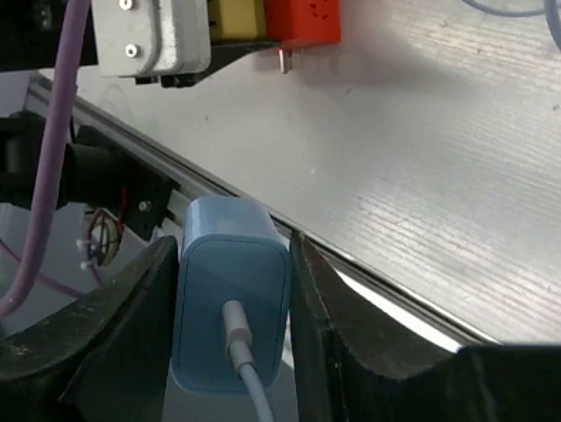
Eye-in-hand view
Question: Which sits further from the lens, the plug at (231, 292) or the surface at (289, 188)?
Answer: the surface at (289, 188)

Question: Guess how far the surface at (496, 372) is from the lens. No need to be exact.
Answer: 3 centimeters

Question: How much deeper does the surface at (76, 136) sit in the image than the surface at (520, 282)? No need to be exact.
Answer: 35 centimeters

